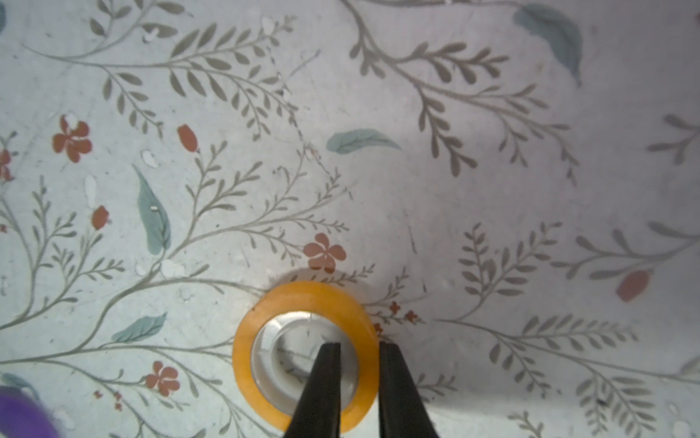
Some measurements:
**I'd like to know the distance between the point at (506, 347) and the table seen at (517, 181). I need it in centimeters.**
Straight line: 5.5 cm.

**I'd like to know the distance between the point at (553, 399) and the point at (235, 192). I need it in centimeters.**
Straight line: 13.5 cm.

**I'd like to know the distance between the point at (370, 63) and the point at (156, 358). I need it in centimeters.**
Straight line: 13.9 cm.

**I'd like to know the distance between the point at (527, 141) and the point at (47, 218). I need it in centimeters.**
Straight line: 18.5 cm.

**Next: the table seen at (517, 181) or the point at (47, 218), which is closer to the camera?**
Pretty sure it's the table seen at (517, 181).

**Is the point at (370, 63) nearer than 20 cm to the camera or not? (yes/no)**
Yes

